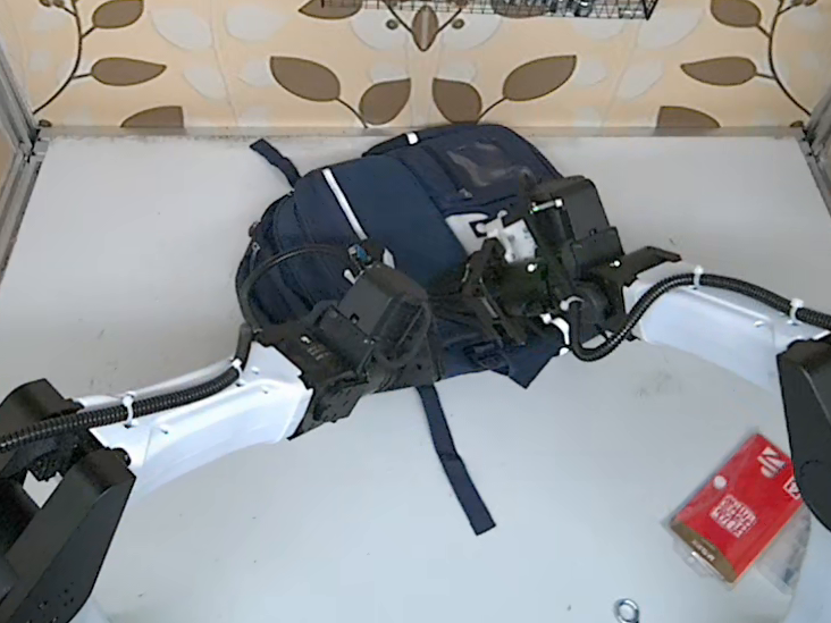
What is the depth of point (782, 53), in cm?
115.9
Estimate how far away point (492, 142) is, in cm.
113.8
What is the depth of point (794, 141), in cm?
123.2
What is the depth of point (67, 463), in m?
0.496
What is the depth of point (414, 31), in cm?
113.9
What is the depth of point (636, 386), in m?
0.969
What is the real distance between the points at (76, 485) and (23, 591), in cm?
6.1
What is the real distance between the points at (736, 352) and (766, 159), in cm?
71.2
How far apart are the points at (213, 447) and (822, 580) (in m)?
0.433
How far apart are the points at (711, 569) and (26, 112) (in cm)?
107.1
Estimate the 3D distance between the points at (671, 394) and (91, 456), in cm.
70.9
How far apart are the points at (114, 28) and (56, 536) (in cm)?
83.2
